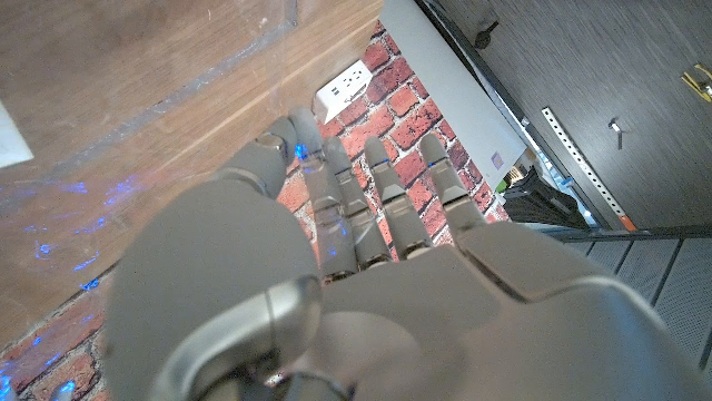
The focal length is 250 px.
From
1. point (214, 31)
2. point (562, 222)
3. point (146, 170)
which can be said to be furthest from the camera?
point (562, 222)

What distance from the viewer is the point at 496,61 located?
4.902ft

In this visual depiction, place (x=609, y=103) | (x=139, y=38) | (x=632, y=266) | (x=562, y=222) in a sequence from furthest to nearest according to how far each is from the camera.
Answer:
1. (x=562, y=222)
2. (x=632, y=266)
3. (x=609, y=103)
4. (x=139, y=38)

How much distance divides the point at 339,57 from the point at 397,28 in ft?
4.25

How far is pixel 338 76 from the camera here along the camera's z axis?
0.54 meters

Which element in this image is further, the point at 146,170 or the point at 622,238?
the point at 622,238

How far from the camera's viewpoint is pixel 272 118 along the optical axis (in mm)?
479

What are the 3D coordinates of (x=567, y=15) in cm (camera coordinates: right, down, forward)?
(100.0, -81.0, 114.0)

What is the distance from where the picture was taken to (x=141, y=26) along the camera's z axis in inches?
7.71

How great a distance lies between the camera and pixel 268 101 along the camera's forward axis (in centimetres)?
42.2

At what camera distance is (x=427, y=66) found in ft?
5.03

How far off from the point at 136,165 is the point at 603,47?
68.50 inches

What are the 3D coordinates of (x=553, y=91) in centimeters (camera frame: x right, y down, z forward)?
(112.1, -58.3, 136.9)

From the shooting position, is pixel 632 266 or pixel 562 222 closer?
pixel 632 266

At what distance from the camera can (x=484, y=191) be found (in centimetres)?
72.1

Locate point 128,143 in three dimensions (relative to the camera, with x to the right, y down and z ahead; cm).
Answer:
(-24.4, -6.4, 27.3)

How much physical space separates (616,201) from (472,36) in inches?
49.15

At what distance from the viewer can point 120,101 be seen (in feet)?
0.76

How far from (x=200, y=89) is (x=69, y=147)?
0.422ft

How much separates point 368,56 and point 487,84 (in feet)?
4.25

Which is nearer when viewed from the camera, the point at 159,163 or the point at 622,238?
the point at 159,163

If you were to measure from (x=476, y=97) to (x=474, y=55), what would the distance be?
0.763 ft

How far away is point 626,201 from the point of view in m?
1.43
